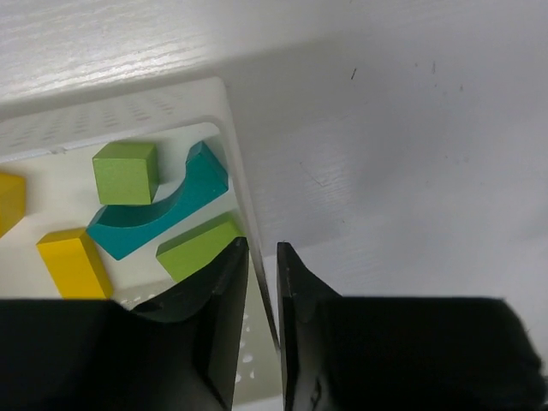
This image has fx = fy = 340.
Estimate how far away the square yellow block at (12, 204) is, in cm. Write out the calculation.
True size ≈ 2.8 cm
Endpoints: (12, 175), (12, 227)
Size in pixels = 227 − 175 = 52 px
Distance from the camera = focal length × true size ÷ size in pixels = 340 × 2.8 ÷ 52 = 18.3 cm
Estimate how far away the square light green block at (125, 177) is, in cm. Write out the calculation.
True size ≈ 3.2 cm
Endpoints: (125, 142), (125, 205)
Size in pixels = 205 − 142 = 63 px
Distance from the camera = focal length × true size ÷ size in pixels = 340 × 3.2 ÷ 63 = 17.3 cm
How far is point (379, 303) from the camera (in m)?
0.035
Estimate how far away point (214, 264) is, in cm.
10.9
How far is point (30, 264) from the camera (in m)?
0.209
